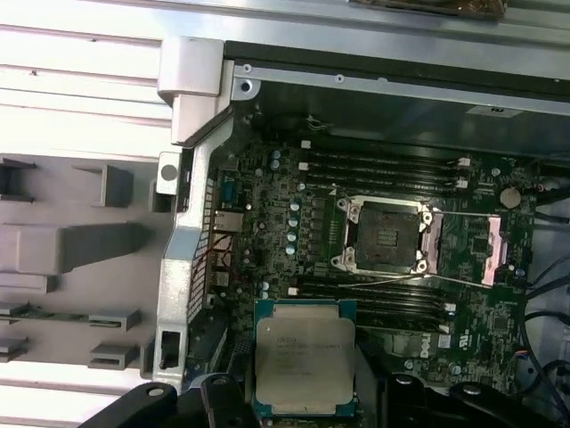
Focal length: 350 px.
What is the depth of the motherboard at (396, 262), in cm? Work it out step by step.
True size ≈ 30.2 cm
Opposite edges: (215, 243), (525, 277)
Size in the image = √((525 − 215)² + (277 − 243)²) = 312 px
Distance = focal length × true size ÷ size in the image = 350 × 30.2 ÷ 312 = 33.9 cm
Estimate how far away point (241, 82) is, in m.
0.191
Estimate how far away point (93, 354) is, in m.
0.332
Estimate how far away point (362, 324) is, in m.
0.337
